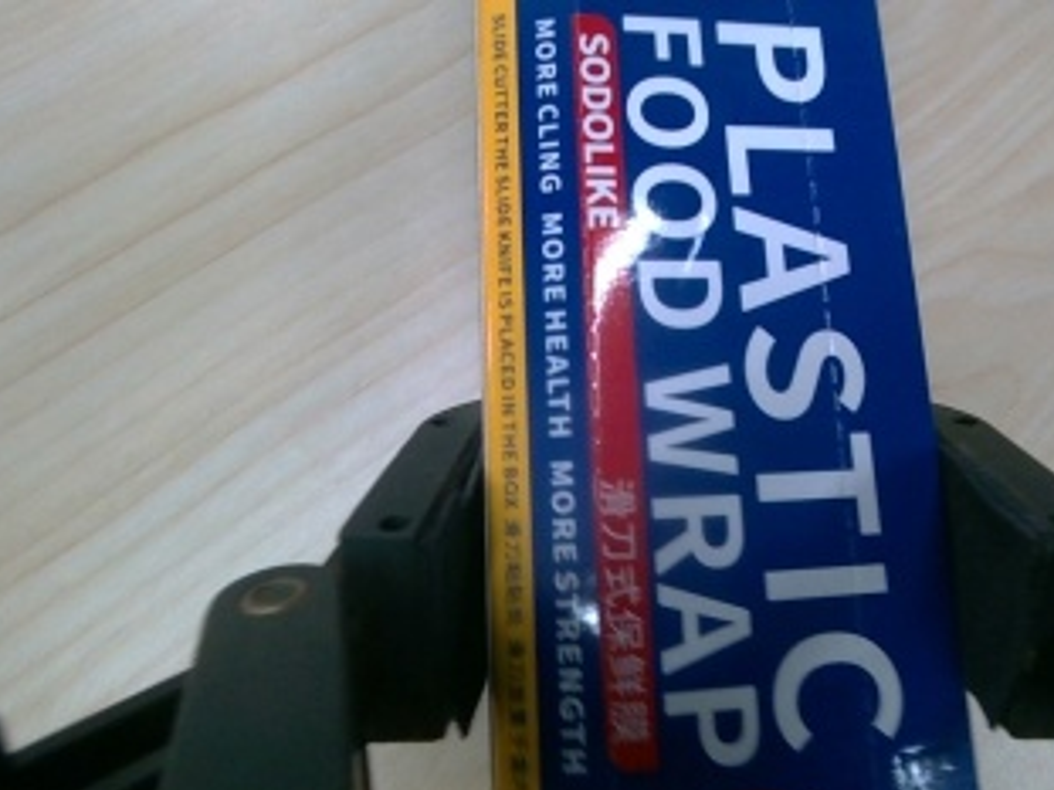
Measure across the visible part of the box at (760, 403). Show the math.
Actual size ~ 5.3 cm
Edge pixels: (487, 411), (928, 399)
Size in pixels = sqrt((928 - 487)**2 + (411 - 399)**2) = 441 px
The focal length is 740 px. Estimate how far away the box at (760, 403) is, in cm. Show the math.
Depth = focal length * actual size / size in pixels = 740 * 5.3 / 441 = 8.9 cm
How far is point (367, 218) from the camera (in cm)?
13.7
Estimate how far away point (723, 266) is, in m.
0.090
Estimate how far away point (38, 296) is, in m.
0.126
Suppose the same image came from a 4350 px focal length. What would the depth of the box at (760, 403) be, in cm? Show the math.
Depth = focal length * actual size / size in pixels = 4350 * 5.3 / 441 = 52.3 cm
